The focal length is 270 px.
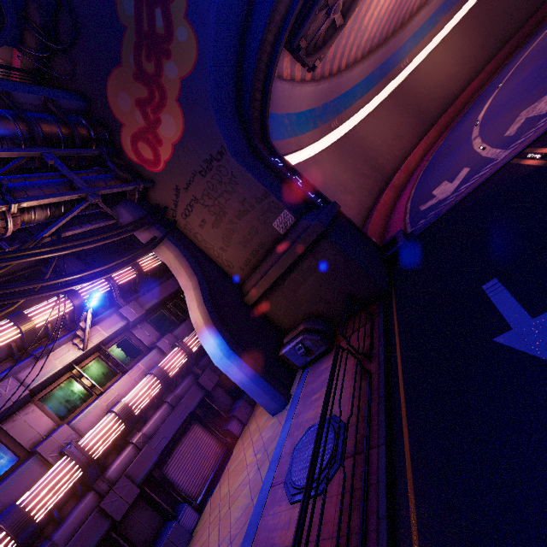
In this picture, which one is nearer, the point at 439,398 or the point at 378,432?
the point at 439,398

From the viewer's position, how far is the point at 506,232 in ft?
25.1

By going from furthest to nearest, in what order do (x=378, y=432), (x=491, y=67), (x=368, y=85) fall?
(x=491, y=67) → (x=368, y=85) → (x=378, y=432)

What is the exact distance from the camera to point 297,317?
12.7 m

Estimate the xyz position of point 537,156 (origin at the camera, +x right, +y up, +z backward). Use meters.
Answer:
(9.02, 3.99, -9.36)

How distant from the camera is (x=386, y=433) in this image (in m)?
5.61

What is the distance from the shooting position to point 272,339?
12469mm

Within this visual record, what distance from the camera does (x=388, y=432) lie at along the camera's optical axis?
566 centimetres

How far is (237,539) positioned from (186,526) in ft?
10.7

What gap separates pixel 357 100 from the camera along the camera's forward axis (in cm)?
2864

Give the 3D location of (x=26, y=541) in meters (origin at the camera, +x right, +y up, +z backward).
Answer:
(-6.12, -6.63, -6.77)

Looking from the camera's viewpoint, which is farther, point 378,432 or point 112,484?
point 112,484

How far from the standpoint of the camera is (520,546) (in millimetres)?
3078

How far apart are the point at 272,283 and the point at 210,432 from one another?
7009 millimetres

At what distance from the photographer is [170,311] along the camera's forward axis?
1448 centimetres

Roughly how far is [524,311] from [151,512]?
1193 cm

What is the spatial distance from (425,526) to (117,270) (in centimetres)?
1023

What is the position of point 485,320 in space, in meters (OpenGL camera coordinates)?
(4.59, -1.02, -5.91)

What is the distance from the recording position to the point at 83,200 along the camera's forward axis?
10375mm

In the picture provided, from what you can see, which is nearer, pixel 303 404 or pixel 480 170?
pixel 303 404

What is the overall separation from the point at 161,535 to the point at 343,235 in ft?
40.4

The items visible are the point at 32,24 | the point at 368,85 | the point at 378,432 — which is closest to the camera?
the point at 378,432

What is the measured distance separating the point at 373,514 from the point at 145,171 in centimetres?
1436
